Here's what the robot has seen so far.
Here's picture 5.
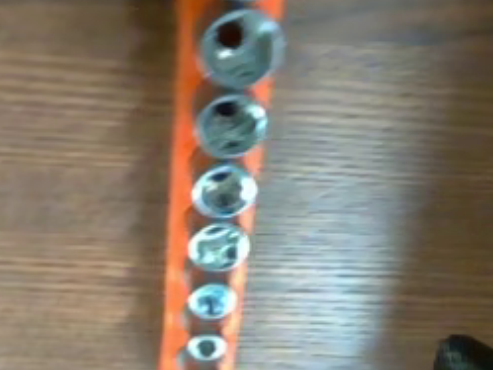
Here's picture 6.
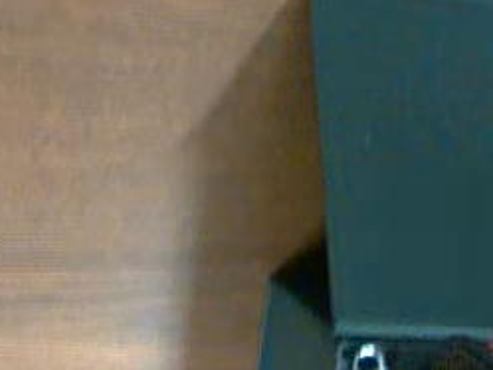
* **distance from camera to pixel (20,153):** 0.319 metres
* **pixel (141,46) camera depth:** 0.329 metres
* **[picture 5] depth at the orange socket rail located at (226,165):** 0.121 metres
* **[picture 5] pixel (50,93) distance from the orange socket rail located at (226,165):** 0.040 metres
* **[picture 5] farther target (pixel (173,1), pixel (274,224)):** pixel (274,224)
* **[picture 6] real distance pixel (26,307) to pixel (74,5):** 0.163 metres
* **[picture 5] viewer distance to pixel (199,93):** 0.115 metres
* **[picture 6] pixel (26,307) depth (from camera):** 0.335 metres
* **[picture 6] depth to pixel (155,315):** 0.359 metres
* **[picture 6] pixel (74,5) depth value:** 0.315 metres
